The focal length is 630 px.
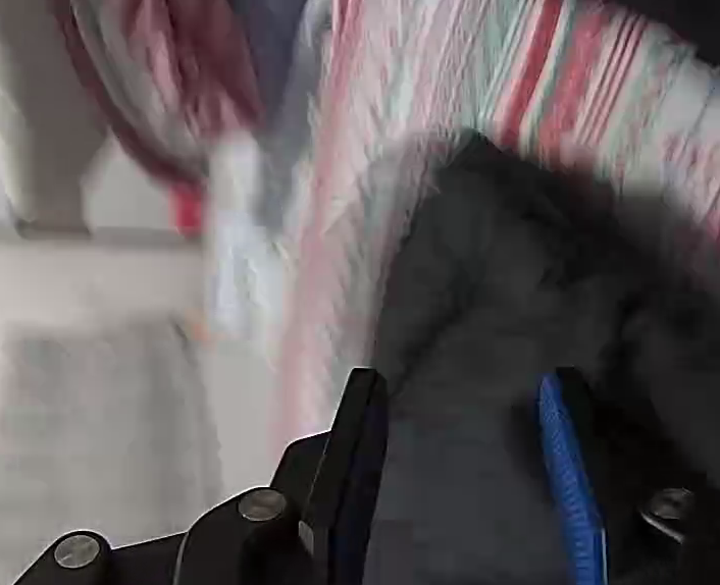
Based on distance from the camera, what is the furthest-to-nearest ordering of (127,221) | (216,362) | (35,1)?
(127,221)
(216,362)
(35,1)

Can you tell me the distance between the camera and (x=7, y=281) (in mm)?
2096

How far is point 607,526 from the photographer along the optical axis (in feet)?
0.244

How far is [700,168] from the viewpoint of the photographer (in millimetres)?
166

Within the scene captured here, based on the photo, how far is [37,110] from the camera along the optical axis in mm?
567

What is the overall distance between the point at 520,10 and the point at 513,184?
11.0 cm

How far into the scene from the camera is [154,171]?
2.317ft

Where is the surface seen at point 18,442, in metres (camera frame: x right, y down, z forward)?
(-0.916, 0.415, 1.459)

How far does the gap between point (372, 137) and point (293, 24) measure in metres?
0.210

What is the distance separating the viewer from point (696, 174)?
0.550 ft

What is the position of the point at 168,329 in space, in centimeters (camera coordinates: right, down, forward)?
(-57.6, 12.0, 182.2)

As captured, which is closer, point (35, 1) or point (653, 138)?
point (653, 138)

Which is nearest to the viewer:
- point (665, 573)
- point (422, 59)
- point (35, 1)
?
point (665, 573)

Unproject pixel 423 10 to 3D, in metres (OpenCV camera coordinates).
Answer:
(0.036, -0.173, 0.356)

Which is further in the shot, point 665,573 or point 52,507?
point 52,507

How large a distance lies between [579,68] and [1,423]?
1.745 meters

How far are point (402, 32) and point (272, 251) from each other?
433 mm

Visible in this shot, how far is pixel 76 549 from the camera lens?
75 mm

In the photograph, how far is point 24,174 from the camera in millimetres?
615

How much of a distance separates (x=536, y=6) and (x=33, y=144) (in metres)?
0.553

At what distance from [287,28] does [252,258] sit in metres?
0.424

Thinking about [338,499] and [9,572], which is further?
[9,572]

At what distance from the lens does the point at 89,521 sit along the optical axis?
128.2 centimetres
